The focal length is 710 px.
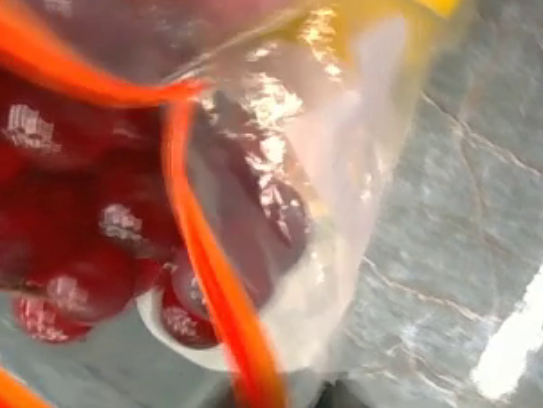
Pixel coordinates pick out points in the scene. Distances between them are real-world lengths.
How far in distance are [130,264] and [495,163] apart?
0.587 feet

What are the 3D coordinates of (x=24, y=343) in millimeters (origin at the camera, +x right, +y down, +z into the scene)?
(-148, 84, 420)

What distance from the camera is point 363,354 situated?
12.71 inches

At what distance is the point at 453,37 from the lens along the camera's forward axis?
270 mm

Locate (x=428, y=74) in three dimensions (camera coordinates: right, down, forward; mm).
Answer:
(61, -49, 278)

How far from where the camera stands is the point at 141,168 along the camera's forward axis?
0.437 feet

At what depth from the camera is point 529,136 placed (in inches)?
10.51

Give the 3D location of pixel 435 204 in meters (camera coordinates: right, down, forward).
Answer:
(0.068, 0.001, 0.290)

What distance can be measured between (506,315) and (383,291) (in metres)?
0.054

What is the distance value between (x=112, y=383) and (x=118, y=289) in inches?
11.01

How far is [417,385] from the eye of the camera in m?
0.315

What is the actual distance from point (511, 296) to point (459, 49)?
10.1 centimetres

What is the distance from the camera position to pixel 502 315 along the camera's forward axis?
0.289 m

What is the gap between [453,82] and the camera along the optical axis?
0.275 m

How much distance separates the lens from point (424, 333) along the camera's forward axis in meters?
0.307

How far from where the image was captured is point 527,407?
29.4cm
